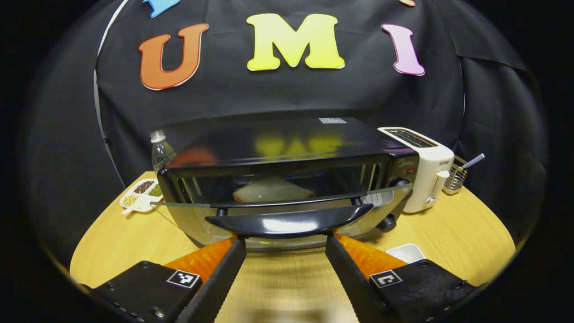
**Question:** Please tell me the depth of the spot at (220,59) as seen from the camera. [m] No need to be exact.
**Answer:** 0.47m

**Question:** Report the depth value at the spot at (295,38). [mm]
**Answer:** 475mm

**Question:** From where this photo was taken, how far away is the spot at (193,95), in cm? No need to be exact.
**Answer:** 51cm

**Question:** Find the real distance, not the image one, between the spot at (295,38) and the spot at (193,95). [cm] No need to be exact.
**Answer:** 41cm

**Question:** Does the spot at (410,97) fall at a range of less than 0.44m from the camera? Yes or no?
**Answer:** no

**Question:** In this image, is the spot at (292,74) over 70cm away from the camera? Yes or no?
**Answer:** no

